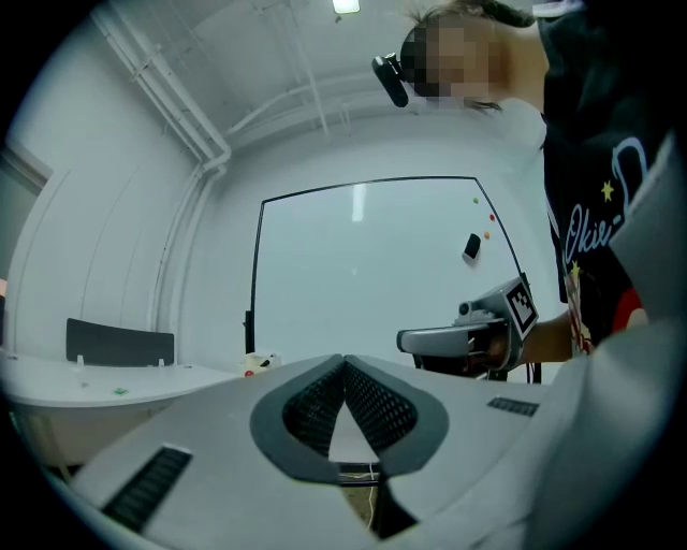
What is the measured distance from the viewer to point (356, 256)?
604 millimetres

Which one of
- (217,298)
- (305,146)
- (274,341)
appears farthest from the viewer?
(305,146)

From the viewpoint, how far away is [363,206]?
2.178 feet

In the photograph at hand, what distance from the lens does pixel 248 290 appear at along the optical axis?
1147 mm

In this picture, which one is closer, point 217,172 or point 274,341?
point 274,341

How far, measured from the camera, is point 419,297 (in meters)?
0.536

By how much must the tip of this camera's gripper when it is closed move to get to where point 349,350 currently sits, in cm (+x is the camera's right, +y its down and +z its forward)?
(1.2, 20.2, 40.1)

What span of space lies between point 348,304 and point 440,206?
583mm

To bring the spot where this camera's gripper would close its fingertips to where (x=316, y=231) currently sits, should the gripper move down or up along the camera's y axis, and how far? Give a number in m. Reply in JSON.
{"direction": "up", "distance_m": 0.231}

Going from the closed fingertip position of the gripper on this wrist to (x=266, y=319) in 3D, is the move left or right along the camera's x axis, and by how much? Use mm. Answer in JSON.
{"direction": "left", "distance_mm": 301}

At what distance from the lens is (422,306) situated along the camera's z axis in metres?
0.524

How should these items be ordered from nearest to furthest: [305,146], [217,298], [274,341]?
[274,341], [217,298], [305,146]

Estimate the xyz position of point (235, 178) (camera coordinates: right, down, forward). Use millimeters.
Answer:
(-1313, -1166, 1594)

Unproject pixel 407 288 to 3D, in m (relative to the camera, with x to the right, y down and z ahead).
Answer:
(0.226, 0.050, 0.549)

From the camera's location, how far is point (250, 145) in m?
1.669

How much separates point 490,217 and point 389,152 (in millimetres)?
1187

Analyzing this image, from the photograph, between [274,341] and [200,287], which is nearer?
[274,341]

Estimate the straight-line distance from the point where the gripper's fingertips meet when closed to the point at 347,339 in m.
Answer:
0.446

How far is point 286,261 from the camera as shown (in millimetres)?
632

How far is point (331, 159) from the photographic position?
1.395m

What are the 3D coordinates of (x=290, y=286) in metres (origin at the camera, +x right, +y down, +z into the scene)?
(-0.203, 0.046, 0.601)

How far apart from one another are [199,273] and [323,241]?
145.2 centimetres

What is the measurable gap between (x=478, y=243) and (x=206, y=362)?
1.971 metres

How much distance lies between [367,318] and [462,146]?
6.613ft

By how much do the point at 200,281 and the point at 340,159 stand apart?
1787mm

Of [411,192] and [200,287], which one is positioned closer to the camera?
[411,192]

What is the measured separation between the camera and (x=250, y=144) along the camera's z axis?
5.431 ft
